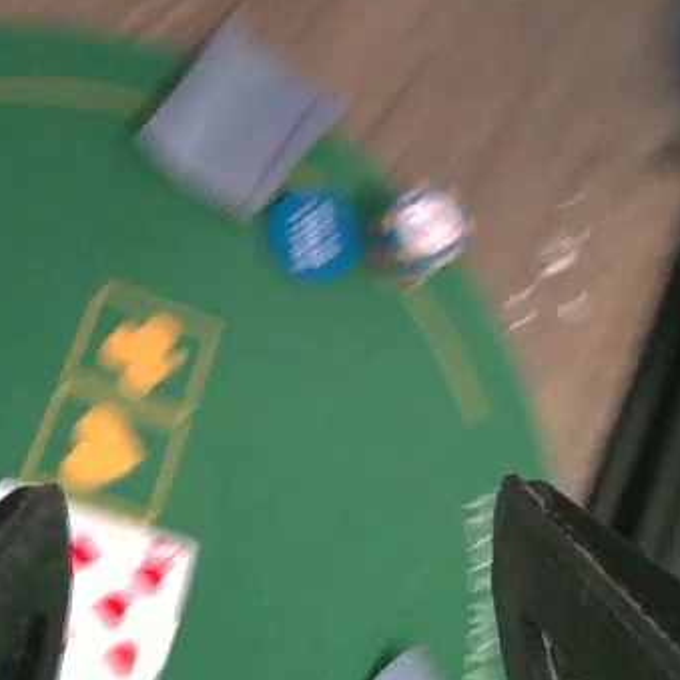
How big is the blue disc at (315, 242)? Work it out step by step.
True size ≈ 4.7 cm
Edge pixels: (315, 191), (315, 281)
Size in the image = 281 - 191 = 90 px
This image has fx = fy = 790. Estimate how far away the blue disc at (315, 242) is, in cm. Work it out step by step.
Depth = focal length * true size / size in the image = 790 * 4.7 / 90 = 41.3 cm
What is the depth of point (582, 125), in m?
0.500
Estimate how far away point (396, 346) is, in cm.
39.6
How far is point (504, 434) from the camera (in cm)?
40.1
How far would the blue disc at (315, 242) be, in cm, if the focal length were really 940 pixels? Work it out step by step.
Depth = focal length * true size / size in the image = 940 * 4.7 / 90 = 49.1 cm
